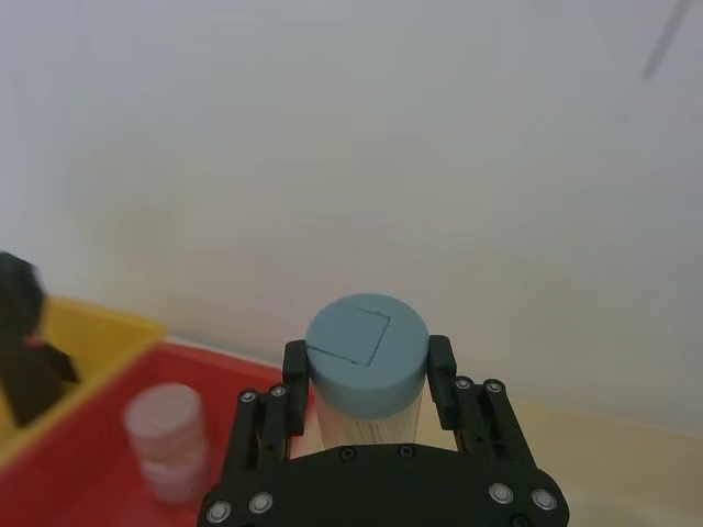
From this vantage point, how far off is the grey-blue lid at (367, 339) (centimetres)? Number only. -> 16.6
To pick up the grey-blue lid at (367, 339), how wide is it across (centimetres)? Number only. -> 4.4
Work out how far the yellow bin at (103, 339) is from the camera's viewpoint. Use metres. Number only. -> 0.438
